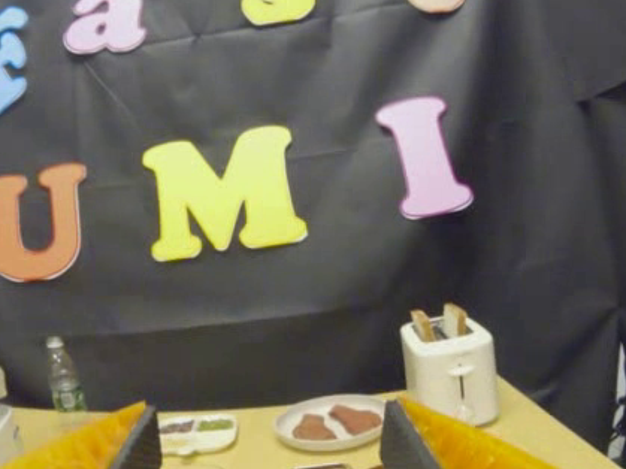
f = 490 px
Using depth, how far is the surface at (x=444, y=235) from the surface at (x=550, y=401)?
A: 0.571 m
B: 0.917 m
C: 1.471 m
Answer: A
Estimate how far the surface at (x=496, y=20) lies from the surface at (x=425, y=93) in the physical scene.
A: 0.566 m
B: 0.344 m
C: 0.209 m
D: 0.127 m
Answer: B
Quick one: depth of the surface at (x=444, y=235)?
A: 1.055 m
B: 2.140 m
Answer: A
Are the camera and the surface at (x=224, y=398) separated by more than 0.7 m?
A: Yes
B: No
Answer: A
What is the depth value of the surface at (x=368, y=392)?
A: 0.674 m
B: 1.031 m
C: 0.441 m
Answer: B
How far away from the viewer does the surface at (x=522, y=281) sit?
A: 2.252 m
B: 1.045 m
Answer: B
Along the viewing direction, how far away is the surface at (x=550, y=401)?
A: 2.138 m
B: 1.041 m
Answer: B
